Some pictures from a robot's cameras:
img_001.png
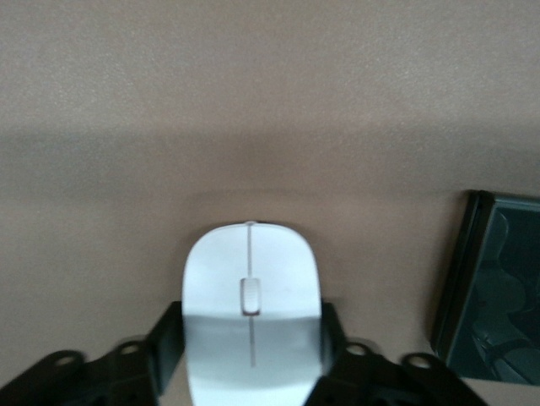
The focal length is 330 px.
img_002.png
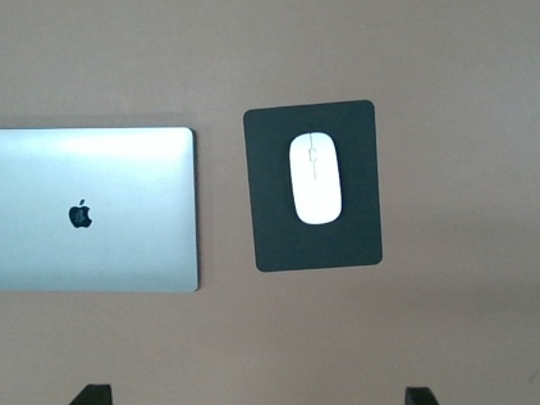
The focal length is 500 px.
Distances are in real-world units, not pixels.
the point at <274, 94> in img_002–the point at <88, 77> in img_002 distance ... 0.236 m
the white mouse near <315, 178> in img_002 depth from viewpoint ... 0.605 m
